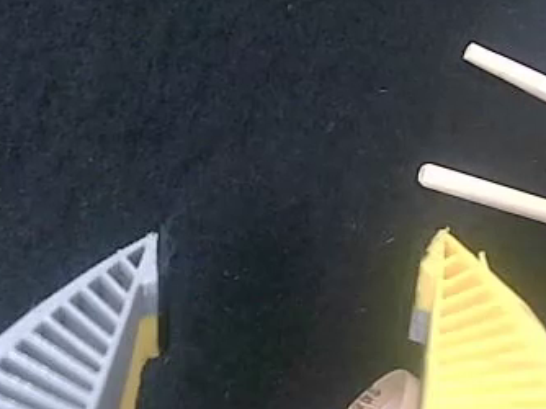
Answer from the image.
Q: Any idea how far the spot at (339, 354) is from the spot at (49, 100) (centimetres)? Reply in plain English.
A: The distance is about 8.7 cm.
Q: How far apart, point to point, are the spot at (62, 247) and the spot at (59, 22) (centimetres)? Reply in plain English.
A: Close to 5.4 cm.
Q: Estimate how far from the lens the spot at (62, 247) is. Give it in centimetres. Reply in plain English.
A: 16.3 cm from the camera.
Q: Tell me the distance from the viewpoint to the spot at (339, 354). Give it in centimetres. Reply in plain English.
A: Estimated at 16.9 cm.
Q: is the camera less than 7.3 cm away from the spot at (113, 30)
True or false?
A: False.
